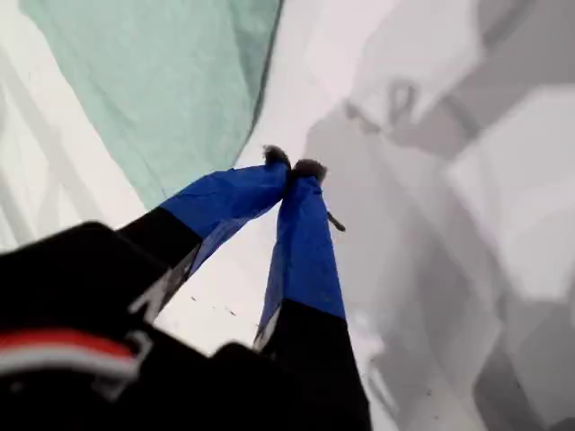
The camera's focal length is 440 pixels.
What's the camera's distance to the spot at pixel (80,33)?
A: 1238 mm
B: 543 mm
C: 820 mm
D: 359 mm
Answer: D: 359 mm
Report the depth value at the spot at pixel (39,103).
A: 235 mm
B: 125 mm
C: 440 mm
D: 826 mm
Answer: C: 440 mm
Is the spot at pixel (344,145) less than 100 mm out from the lens?
A: Yes
B: No
Answer: B: No
Depth estimate for the spot at pixel (343,75), please.
A: 98 mm
B: 47 mm
C: 204 mm
D: 427 mm
Answer: C: 204 mm
what depth is the spot at pixel (366,42) at
A: 194 mm
B: 284 mm
Answer: A: 194 mm
How much is the distance from the spot at pixel (366,42) to the spot at pixel (343,75) (millimeters)?
Answer: 17 mm
The spot at pixel (80,33) from the spot at pixel (39,103), distance?
A: 237 mm
B: 83 mm
C: 118 mm
D: 167 mm
Answer: C: 118 mm
